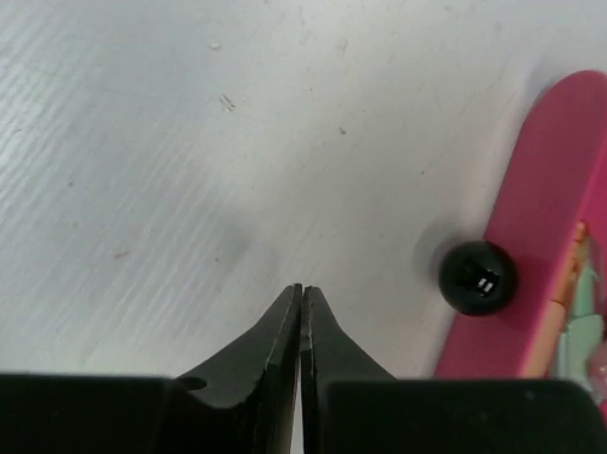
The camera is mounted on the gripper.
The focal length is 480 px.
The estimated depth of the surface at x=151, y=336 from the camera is 176 mm.
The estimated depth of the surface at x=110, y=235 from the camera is 167 mm.
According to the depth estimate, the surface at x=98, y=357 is 172 mm from the camera.
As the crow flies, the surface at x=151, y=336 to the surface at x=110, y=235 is 40 mm.
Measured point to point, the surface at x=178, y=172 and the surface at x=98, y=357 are 73 mm apart.
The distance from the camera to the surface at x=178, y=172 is 170 mm.
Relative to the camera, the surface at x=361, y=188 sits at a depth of 189 mm.
